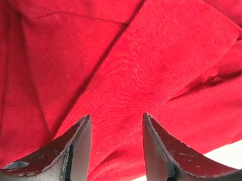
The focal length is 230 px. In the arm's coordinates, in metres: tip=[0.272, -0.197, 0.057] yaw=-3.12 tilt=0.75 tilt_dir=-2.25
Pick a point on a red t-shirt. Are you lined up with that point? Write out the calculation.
Red t-shirt: at (162, 37)
Where the gripper would land, going straight down: (90, 102)
Gap right in the picture ≈ 0.065 m
Gap up in the picture ≈ 0.046 m
Picture right, in the arm's axes = (cos(yaw), sin(yaw)) = (cos(-3.12), sin(-3.12)) = (-1.000, -0.022)
Picture up, in the arm's axes = (-sin(yaw), cos(yaw)) = (0.022, -1.000)
Move = gap right * picture right + gap up * picture up = 0.065 * (-1.000, -0.022) + 0.046 * (0.022, -1.000) = (-0.064, -0.047) m
Goal = tip + move = (0.272, -0.197) + (-0.064, -0.047) = (0.208, -0.244) m
Length of the move = sqrt((-0.064)^2 + (-0.047)^2) = 0.079 m
Lined up (within 0.02 m)? 0.079 >= 0.02, so no
